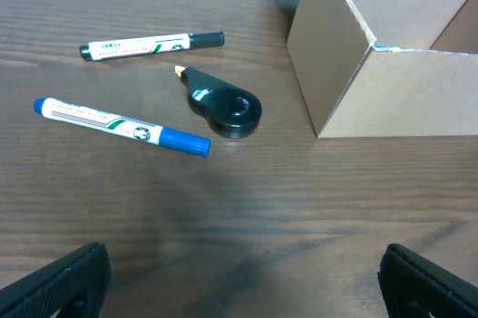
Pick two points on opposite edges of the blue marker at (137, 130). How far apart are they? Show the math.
Real size ≈ 13.9 cm
Edge pixels: (34, 104), (208, 148)
Apparent size = √((208 - 34)² + (148 - 104)²) = 179 px
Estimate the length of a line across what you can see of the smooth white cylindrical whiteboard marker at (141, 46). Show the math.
Real size ≈ 14.0 cm
Edge pixels: (80, 52), (224, 39)
Apparent size = √((224 - 80)² + (52 - 39)²) = 145 px
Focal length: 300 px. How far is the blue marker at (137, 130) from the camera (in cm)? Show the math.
Depth = focal length · real size / apparent size = 300 · 13.9 / 179 = 23.3 cm
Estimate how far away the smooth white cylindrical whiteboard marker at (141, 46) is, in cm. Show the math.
Depth = focal length · real size / apparent size = 300 · 14.0 / 145 = 29.0 cm
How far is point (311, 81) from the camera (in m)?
0.27
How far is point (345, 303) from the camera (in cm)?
19.2
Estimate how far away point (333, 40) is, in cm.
22.6
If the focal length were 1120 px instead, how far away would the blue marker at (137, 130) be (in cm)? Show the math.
Depth = focal length · real size / apparent size = 1120 · 13.9 / 179 = 87.0 cm
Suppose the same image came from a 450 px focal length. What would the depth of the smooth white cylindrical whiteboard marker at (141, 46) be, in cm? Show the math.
Depth = focal length · real size / apparent size = 450 · 14.0 / 145 = 43.4 cm
